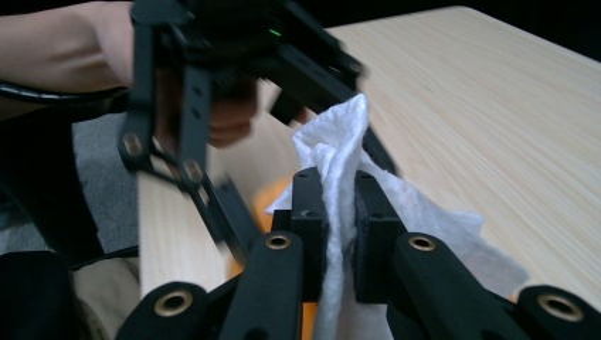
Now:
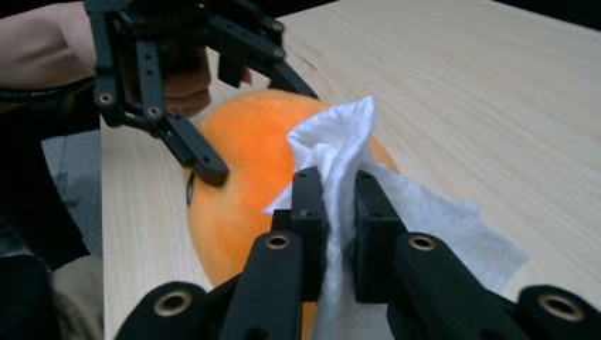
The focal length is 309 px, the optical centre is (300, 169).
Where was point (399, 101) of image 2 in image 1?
[450, 139]
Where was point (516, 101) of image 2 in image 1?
[575, 155]
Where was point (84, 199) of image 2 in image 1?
[91, 181]
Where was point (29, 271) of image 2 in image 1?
[50, 270]
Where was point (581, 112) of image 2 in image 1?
out of view
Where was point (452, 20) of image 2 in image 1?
[503, 56]
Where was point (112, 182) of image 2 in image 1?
[150, 191]
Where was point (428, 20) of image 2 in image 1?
[477, 53]
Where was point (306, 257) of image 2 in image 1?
on the gripper
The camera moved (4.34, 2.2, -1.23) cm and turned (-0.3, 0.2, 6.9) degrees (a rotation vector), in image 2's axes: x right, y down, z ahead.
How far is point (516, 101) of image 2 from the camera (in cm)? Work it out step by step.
In image 1: (575, 155)
Lens distortion: small
With the camera's turn undone = (575, 155) rotated by (0.3, -0.2, -6.9) degrees = (569, 121)
Parallax in x = 569 − 516 = 53 px
Pixels from centre = 569 − 300 = 269 px
Depth = (focal length × move right − pixels from centre × move ahead) / parallax = (309 × 4.34 − 269 × (-1.23)) / 53 = (1341.06 − (-330.87)) / 53 = 1671.93 / 53 = 31.5 cm
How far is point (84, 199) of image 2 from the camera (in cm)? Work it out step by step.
In image 1: (91, 181)
Lens distortion: small
With the camera's turn undone = (91, 181) rotated by (0.3, -0.2, -6.9) degrees = (92, 205)
Parallax in x = 92 − 84 = 8 px, too small to triangulate
Estimated depth ≈ 117.2 cm
